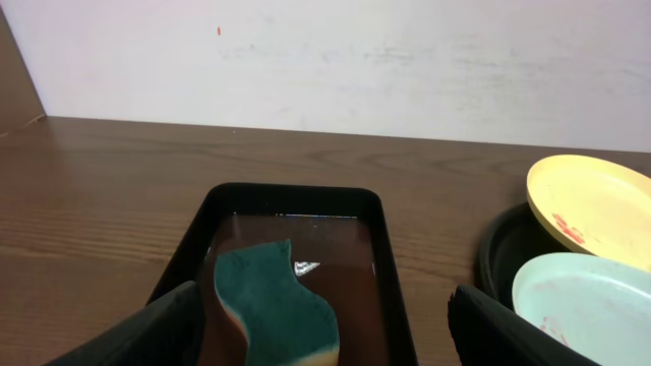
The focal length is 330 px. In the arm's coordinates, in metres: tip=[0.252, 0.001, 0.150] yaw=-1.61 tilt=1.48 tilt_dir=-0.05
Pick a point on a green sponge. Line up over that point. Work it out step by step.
Green sponge: pixel (283, 318)
Where the gripper would land: below the picture
Offset right in the picture ≈ -0.025 m
Offset up in the picture ≈ 0.091 m
Picture right, in the arm's axes = (cos(yaw), sin(yaw)) = (cos(-1.61), sin(-1.61)) = (-0.039, -0.999)
Picture up, in the arm's axes = (-sin(yaw), cos(yaw)) = (0.999, -0.039)
Move = offset right × picture right + offset up × picture up = -0.025 × (-0.039, -0.999) + 0.091 × (0.999, -0.039) = (0.092, 0.021) m
New position = tip + move = (0.252, 0.001) + (0.092, 0.021) = (0.344, 0.022) m
Distance to move = √(0.092² + 0.021²) = 0.094 m
Already lined up (within 0.02 m)? 0.094 ≥ 0.02, so no
